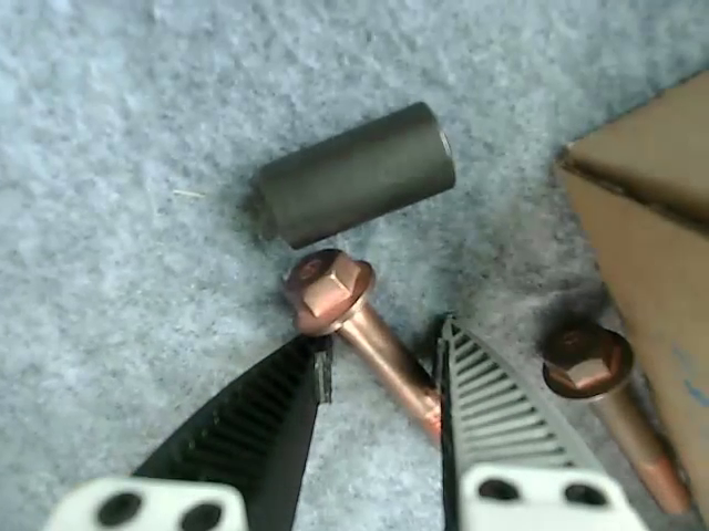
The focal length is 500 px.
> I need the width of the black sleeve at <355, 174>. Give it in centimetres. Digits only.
1.7
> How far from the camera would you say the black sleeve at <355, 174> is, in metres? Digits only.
0.089
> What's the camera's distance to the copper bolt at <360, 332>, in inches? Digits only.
4.4
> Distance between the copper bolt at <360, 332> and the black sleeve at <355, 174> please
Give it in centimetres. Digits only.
3.8
